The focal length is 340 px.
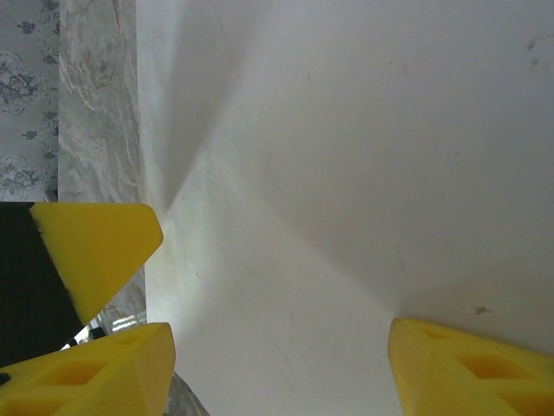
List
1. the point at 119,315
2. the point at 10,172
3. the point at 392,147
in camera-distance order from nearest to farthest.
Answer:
the point at 392,147, the point at 119,315, the point at 10,172

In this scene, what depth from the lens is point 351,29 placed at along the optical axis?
9.4 centimetres

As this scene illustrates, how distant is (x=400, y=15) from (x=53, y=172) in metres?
0.468

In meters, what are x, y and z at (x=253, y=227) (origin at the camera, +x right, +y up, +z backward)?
(-0.010, -0.008, -0.137)

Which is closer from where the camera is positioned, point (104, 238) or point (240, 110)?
point (104, 238)

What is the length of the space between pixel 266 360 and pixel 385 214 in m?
0.087

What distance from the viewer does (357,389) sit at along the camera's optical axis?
11.0cm

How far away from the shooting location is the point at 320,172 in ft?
0.357

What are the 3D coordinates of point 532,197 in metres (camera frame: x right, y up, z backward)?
(0.053, 0.002, -0.070)

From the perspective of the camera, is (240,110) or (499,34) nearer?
(499,34)

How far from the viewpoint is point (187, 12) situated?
0.495 feet

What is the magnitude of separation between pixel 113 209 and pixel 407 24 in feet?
0.329

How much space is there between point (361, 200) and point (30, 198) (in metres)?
0.471

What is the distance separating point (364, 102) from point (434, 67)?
0.020m

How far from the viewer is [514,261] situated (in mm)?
74

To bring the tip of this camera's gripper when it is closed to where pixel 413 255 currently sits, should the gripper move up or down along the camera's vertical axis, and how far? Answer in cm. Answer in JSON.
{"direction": "up", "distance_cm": 2.3}

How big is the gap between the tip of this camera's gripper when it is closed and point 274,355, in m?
0.051

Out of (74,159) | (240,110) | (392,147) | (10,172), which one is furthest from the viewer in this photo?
(10,172)

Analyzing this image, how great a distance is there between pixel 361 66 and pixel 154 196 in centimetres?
14.6

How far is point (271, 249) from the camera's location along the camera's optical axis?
131 millimetres

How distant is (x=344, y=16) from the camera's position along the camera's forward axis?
0.095 metres

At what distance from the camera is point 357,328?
0.107m

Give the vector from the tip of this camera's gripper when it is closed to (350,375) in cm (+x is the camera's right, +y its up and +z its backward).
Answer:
(2.3, -2.0, -1.8)

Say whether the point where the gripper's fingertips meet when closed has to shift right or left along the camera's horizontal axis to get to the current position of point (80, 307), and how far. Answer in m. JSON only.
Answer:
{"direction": "left", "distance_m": 0.057}

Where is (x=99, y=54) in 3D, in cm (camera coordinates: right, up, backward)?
(-12.4, 10.7, -23.2)

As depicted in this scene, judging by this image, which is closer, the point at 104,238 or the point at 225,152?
the point at 104,238

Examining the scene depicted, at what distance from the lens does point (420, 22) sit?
0.266ft
